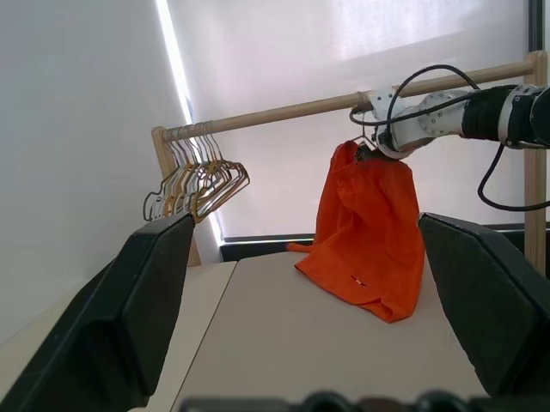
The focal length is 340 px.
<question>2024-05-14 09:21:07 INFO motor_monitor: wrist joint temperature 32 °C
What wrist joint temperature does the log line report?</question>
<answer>The log line reports a wrist joint temperature of 32 °C.</answer>
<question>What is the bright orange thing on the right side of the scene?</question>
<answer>It is a piece of orange fabric that looks like a garment.</answer>
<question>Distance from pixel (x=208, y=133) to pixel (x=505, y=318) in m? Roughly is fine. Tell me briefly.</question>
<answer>My estimate is 0.75 m.</answer>
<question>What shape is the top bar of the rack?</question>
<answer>It is a long, straight, slender pole.</answer>
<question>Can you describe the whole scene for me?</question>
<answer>Two dark gripper fingers frame a pale table with a wooden clothes rack standing over it. A bunch of hangers is on the left of the rack, and an orange cloth item hangs towards the right beside another robot arm with black cables. Behind it all is a bright, pale backdrop that looks like a window blind.</answer>
